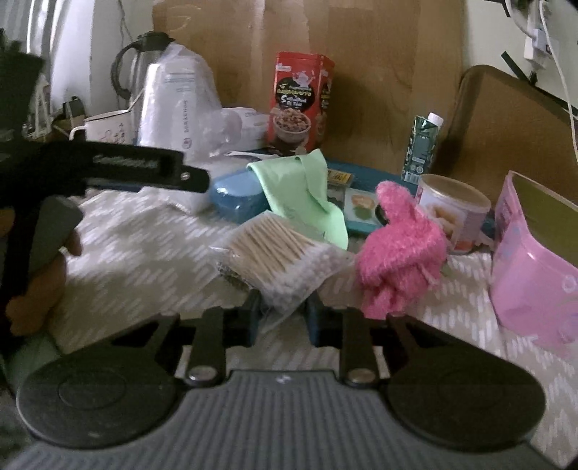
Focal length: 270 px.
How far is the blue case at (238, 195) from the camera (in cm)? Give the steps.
Physical size ≈ 4.6 cm
Opposite edges: (214, 206), (261, 187)
Size in pixels = √((261 - 214)² + (206 - 187)²) = 51 px
Depth = focal length × physical size / size in pixels = 270 × 4.6 / 51 = 24.4 cm
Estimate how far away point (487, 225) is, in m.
0.299
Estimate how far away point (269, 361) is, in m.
0.135
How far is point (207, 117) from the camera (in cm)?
30.2
